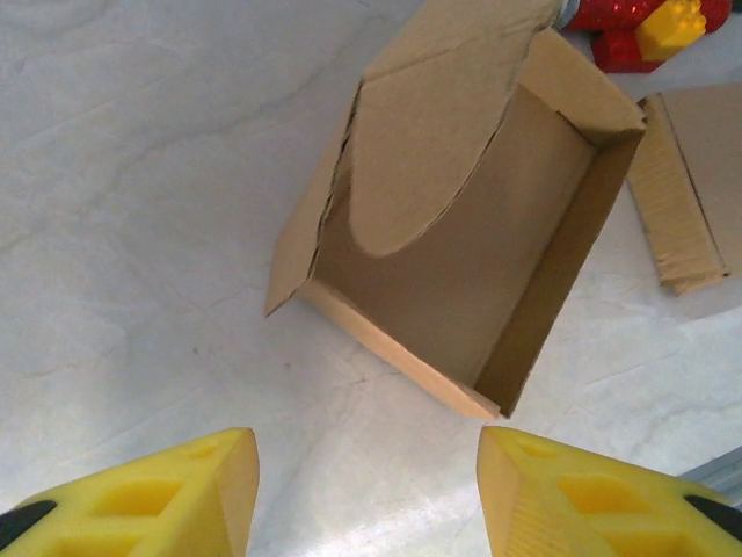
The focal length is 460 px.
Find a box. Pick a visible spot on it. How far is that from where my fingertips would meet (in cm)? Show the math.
Where the fingertips would meet: at (368, 452), depth ≈ 9.3 cm
Box: at (686, 168), depth ≈ 36.7 cm
Forward = object depth - fingertip depth = 36.7 - 9.3 = 27.4 cm
Right of the fingertips ≈ 26.2 cm
Down from the fingertips ≈ -12.6 cm
Total distance = √(forward² + right² + down²) = √(27.4² + 26.2² + (-12.6)²) = 39.9 cm
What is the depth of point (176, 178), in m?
0.315
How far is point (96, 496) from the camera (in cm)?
6.5
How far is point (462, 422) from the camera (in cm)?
33.2
